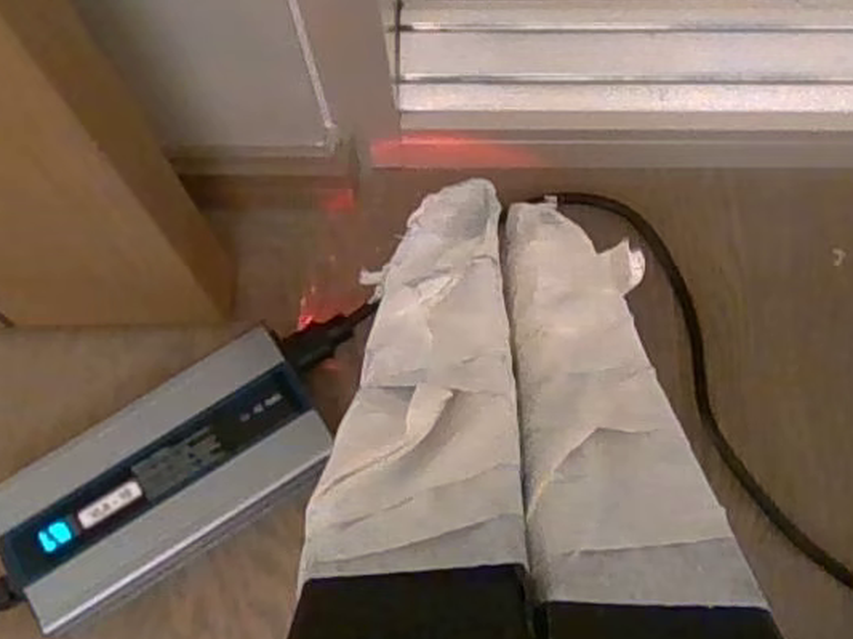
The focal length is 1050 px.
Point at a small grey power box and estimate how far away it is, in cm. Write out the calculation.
Pixel: (172, 474)
Opposite edges: (8, 574), (306, 393)
Apparent size = sqrt((306 - 8)^2 + (574 - 393)^2) = 349 px
Actual size: about 22.0 cm
Depth = focal length * actual size / apparent size = 1050 * 22.0 / 349 = 66.2 cm
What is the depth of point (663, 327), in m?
0.73
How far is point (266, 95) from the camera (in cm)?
67.6
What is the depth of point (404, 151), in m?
0.77
